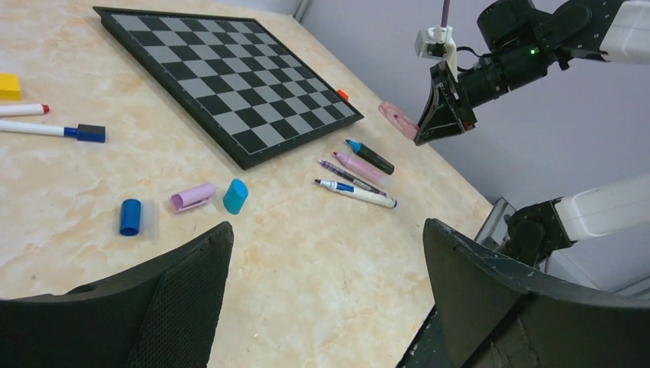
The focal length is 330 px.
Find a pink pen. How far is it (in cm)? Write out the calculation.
Location: (348, 161)
Edges: (333, 153), (387, 182)
Size in pixels = √((387 - 333)² + (182 - 153)²) = 61 px
Physical size ≈ 10.1 cm
Distance = focal length × physical size / size in pixels = 330 × 10.1 / 61 = 54.6 cm
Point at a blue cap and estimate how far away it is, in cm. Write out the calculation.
Location: (235, 195)
Edges: (228, 210), (242, 181)
Size in pixels = √((242 - 228)² + (210 - 181)²) = 32 px
Physical size ≈ 3.5 cm
Distance = focal length × physical size / size in pixels = 330 × 3.5 / 32 = 36.1 cm
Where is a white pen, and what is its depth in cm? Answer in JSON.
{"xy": [337, 187], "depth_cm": 46.5}
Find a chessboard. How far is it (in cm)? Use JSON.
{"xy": [256, 97], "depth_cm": 49.3}
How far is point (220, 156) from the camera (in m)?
0.407
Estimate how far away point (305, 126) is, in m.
0.509
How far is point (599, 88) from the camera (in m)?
0.621
